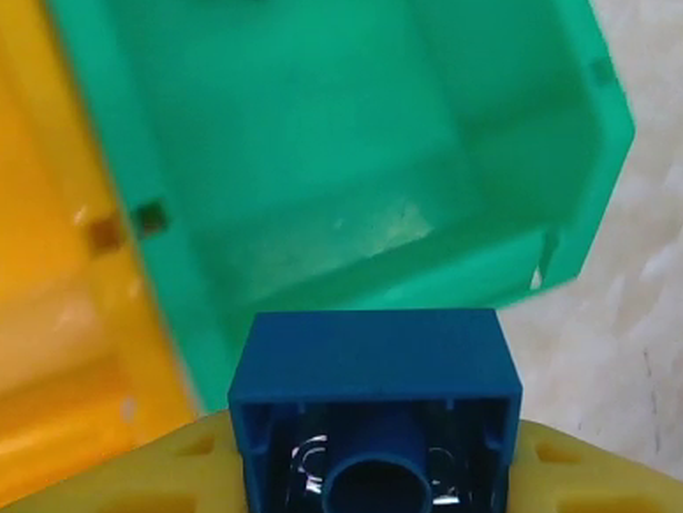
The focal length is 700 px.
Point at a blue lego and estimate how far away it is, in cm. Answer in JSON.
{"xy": [374, 418], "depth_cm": 7.9}
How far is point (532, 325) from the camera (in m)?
0.25
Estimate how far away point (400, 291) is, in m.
0.19
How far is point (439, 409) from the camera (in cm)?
8.0
